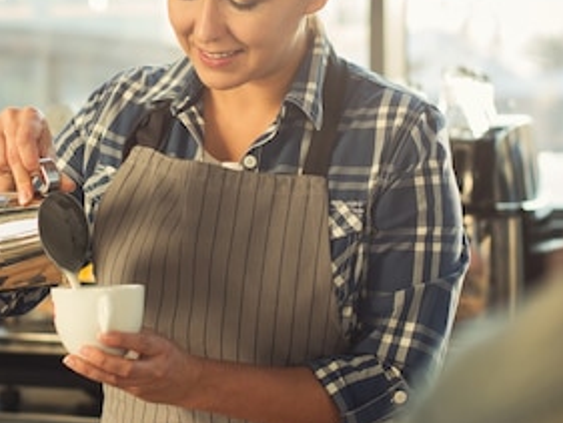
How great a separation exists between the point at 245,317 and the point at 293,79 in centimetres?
35

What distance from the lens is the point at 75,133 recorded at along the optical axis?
242cm

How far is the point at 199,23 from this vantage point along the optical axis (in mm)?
2177

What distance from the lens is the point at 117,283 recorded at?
2296 millimetres

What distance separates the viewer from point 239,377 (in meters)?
2.07

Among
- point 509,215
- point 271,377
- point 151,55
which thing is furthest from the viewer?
point 151,55

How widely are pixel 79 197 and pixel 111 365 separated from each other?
19.4 inches

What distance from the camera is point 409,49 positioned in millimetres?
4320

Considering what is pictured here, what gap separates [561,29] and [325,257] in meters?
2.25

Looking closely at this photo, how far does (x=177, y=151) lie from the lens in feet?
7.70

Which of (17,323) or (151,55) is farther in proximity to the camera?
(151,55)

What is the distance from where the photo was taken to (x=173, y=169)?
7.57 feet

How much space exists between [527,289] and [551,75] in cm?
85

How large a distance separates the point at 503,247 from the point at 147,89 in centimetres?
141

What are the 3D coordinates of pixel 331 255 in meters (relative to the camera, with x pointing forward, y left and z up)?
(2.21, -0.07, -0.06)

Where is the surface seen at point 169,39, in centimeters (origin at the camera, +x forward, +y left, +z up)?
(455, 33, 50)

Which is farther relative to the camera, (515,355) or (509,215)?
(509,215)

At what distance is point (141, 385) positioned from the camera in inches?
78.1

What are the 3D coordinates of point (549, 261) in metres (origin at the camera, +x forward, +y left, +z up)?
(3.71, -0.63, -0.12)

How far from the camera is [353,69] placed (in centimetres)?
234

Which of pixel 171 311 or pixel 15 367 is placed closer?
pixel 171 311

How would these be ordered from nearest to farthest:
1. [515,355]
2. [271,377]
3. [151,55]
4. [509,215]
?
1. [515,355]
2. [271,377]
3. [509,215]
4. [151,55]

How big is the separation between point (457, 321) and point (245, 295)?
1378 millimetres
